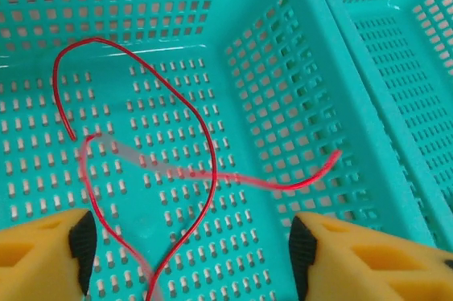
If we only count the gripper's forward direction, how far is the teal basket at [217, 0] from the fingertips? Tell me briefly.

19.3 cm.

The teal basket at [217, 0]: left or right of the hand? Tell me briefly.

Looks like right.

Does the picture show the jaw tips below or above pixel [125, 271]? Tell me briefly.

In the picture, the jaw tips are above pixel [125, 271].

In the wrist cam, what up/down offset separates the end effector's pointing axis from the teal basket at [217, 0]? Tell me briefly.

4.1 cm up.

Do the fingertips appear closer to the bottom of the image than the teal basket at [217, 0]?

Yes.

